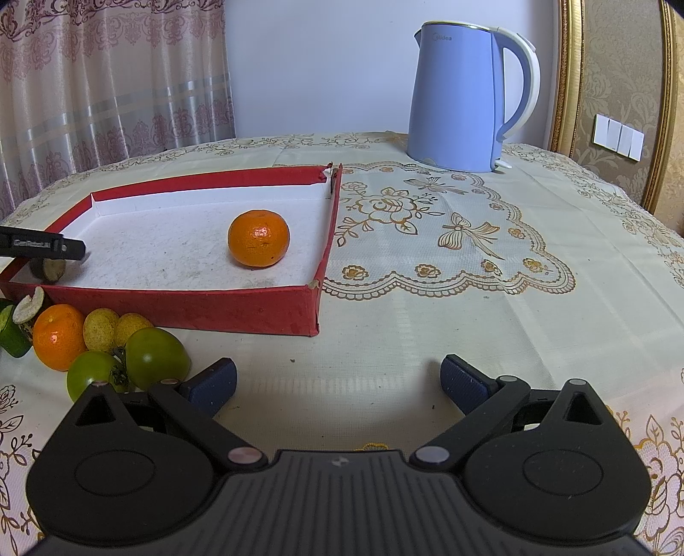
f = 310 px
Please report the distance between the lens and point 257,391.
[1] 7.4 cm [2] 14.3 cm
2
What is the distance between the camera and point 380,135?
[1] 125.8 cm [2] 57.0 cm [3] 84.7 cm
2
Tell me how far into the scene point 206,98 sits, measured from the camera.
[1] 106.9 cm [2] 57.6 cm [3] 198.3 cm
1
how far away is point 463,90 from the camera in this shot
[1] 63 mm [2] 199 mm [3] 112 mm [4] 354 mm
4
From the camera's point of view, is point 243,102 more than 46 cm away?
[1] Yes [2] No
1
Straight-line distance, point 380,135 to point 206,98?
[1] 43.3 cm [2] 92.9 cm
2
